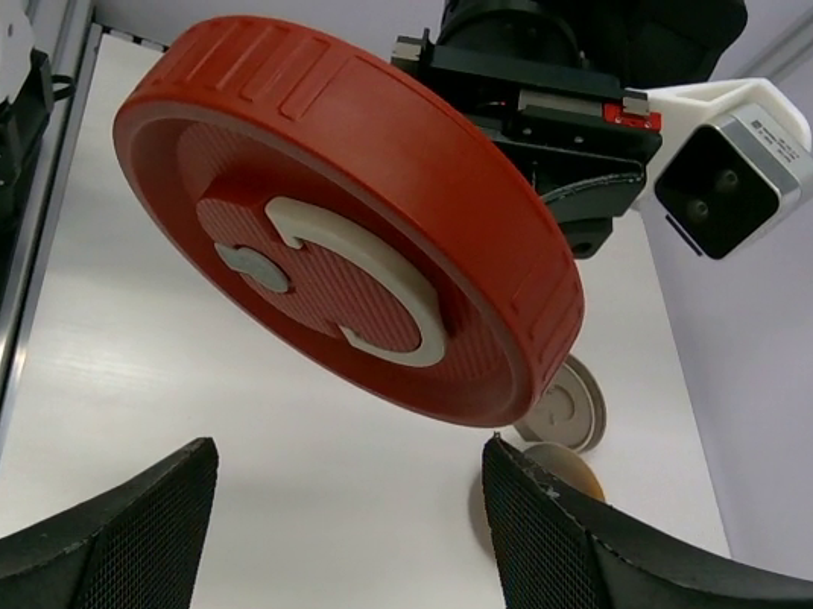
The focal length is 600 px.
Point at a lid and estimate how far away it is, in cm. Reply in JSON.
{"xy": [230, 122], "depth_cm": 9.8}
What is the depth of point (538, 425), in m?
0.58
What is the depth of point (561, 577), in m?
0.09
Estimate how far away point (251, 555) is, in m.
0.43
